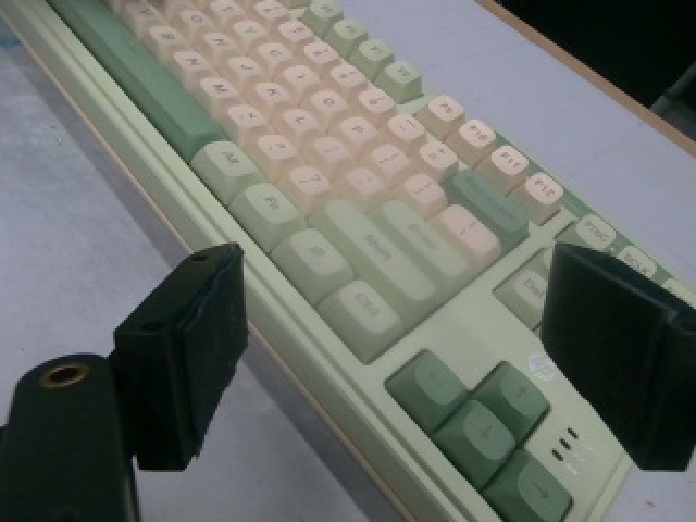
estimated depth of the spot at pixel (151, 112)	6.9 inches
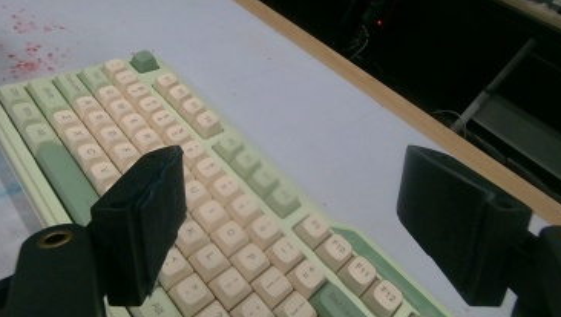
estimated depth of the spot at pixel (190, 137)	9.5 inches
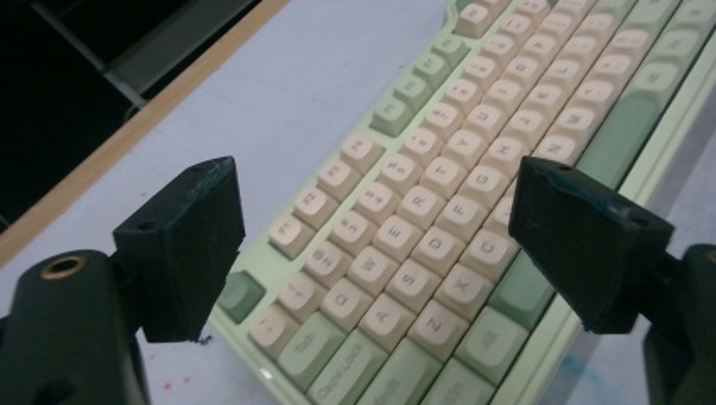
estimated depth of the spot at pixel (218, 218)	3.5 inches
